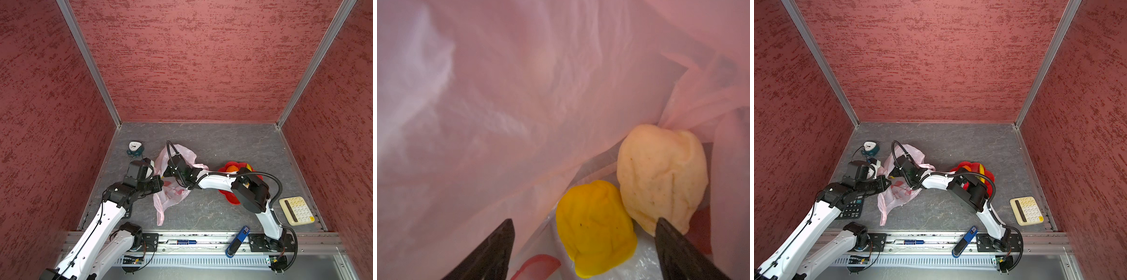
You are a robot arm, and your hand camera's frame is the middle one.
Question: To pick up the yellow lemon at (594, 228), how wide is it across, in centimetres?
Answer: 6.5

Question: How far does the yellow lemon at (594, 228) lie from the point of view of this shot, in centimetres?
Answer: 14.2

